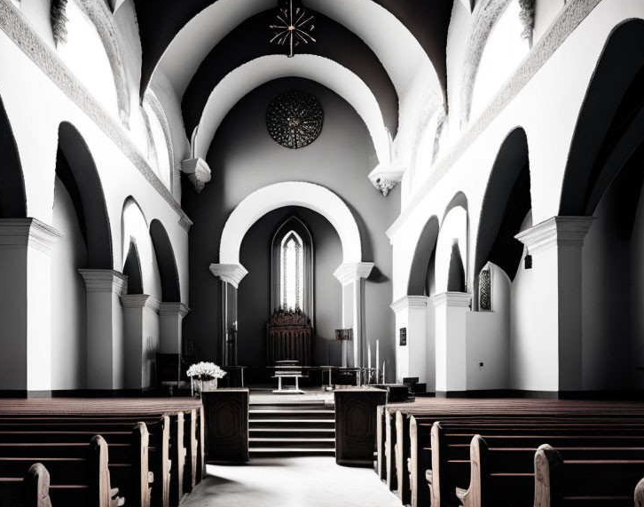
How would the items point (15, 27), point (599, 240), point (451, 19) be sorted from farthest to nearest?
point (451, 19), point (599, 240), point (15, 27)

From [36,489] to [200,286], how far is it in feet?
50.3

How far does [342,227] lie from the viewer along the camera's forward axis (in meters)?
18.1

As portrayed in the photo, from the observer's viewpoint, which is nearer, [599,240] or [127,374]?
[599,240]

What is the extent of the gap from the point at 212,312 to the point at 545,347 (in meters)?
10.8

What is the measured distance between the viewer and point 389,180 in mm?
17133

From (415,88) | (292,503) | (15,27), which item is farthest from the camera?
(415,88)

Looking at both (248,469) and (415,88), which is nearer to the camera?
(248,469)

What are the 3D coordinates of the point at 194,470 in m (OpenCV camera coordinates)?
(-1.13, 1.92, 6.86)

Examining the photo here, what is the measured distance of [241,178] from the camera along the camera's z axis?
18.2 metres

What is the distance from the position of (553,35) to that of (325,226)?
12.3m

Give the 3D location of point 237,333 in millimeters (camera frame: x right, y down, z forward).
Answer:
(-2091, 1969, 18943)

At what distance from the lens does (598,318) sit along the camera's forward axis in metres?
8.71

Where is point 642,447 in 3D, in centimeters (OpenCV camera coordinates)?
(152, 92, 361)

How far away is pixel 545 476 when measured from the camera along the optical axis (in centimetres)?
283

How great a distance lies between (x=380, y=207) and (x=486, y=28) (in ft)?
25.0

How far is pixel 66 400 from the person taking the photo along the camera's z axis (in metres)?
8.59

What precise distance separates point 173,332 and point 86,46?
7.36 metres

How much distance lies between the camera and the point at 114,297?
12504 mm

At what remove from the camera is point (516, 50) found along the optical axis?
9.92 meters

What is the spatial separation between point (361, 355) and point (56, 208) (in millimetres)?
7925

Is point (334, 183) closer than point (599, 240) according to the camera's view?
No

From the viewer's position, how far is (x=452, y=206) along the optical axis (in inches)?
496
